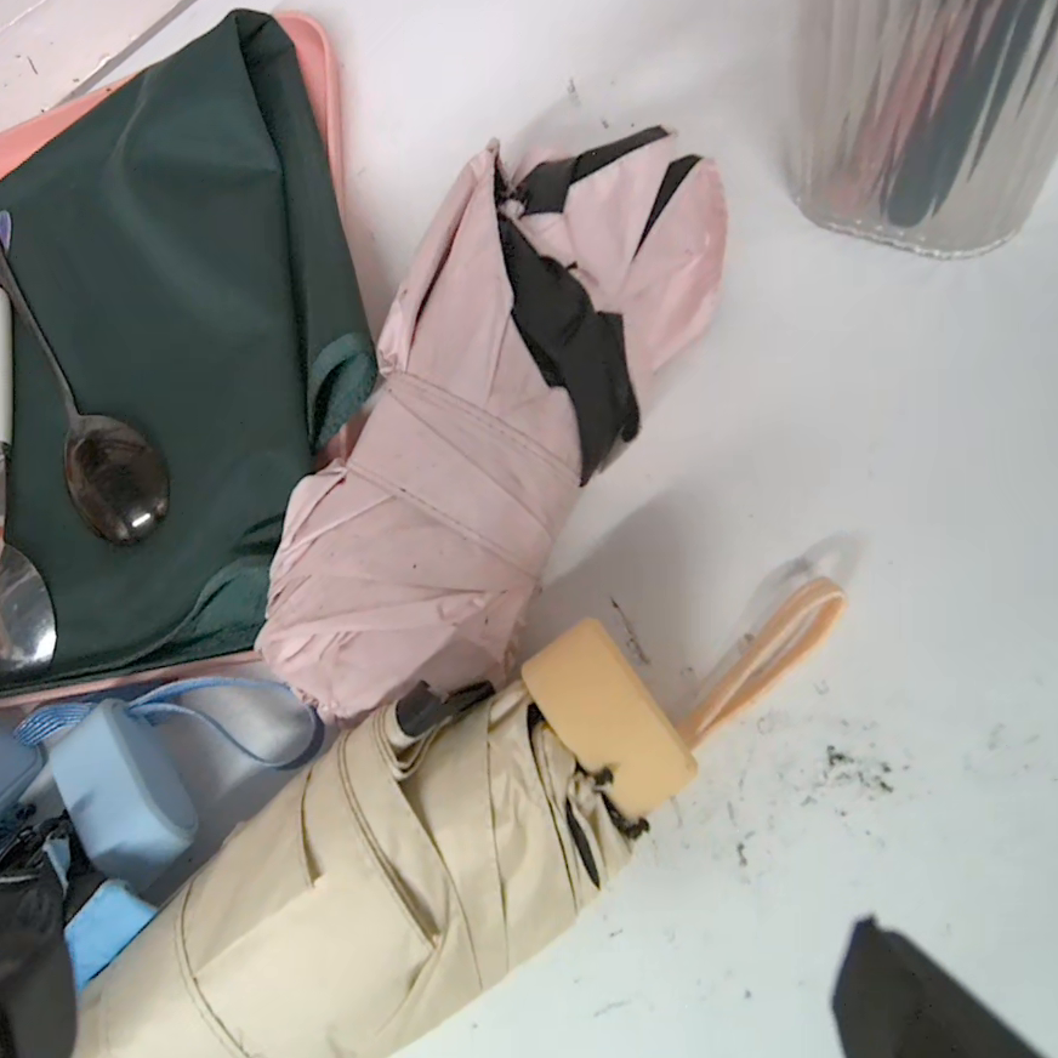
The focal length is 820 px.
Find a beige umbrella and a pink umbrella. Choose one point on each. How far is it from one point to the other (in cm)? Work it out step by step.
Beige umbrella: at (437, 846), depth ≈ 19.4 cm
Pink umbrella: at (567, 269), depth ≈ 22.4 cm
Gap in the image plane ≈ 14.0 cm
Depth gap = 22.4 - 19.4 = 3.0 cm
Total distance = √(gap in the image plane² + depth gap²) = √(14.0² + 3.0²) = 14.3 cm
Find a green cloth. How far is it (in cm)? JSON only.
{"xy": [178, 229], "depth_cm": 33.8}
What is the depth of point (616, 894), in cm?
22.5
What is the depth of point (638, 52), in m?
0.307
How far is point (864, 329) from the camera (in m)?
0.247
